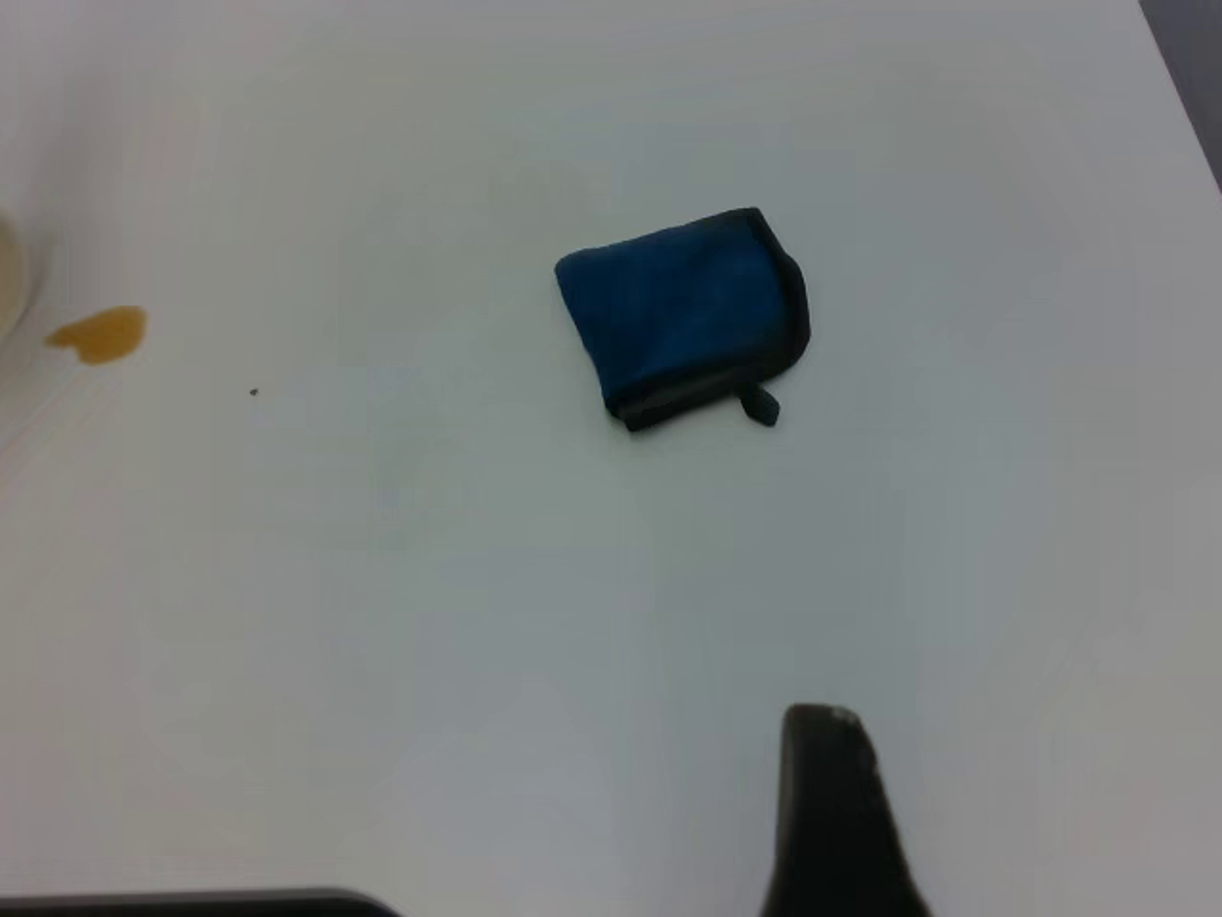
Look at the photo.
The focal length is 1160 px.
Which way must the camera pan, left or right, for the stain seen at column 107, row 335 to leave the frame without ever passing the middle? right
If the stain and the dark blue rag swapped places, would the stain end up farther left in the picture? no
